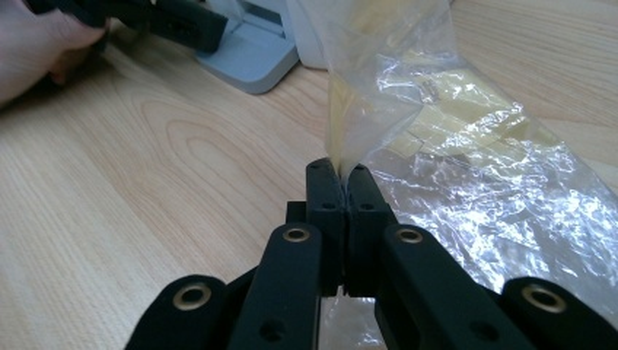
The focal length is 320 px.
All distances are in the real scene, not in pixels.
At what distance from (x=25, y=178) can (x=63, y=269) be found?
0.239 ft

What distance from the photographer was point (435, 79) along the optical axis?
0.572ft

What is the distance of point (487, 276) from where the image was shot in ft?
0.33

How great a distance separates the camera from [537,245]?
0.10 m

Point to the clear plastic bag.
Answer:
(465, 168)

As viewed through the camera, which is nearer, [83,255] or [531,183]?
[531,183]

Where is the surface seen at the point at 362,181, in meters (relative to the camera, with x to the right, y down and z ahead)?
(0.016, 0.002, 0.096)

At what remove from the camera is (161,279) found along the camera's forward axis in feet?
0.45

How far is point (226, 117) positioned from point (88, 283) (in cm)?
10.7

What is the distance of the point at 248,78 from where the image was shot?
183mm

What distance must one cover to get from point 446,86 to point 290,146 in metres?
0.09

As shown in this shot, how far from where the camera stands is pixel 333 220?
80 mm

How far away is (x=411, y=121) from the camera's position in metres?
0.16

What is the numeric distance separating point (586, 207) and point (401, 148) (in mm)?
72

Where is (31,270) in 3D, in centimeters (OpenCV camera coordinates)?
(-13.1, 4.5, 14.9)

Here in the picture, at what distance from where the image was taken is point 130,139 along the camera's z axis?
187 millimetres

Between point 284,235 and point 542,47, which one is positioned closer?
point 284,235

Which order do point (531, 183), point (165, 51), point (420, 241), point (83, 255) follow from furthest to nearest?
point (165, 51) → point (83, 255) → point (531, 183) → point (420, 241)
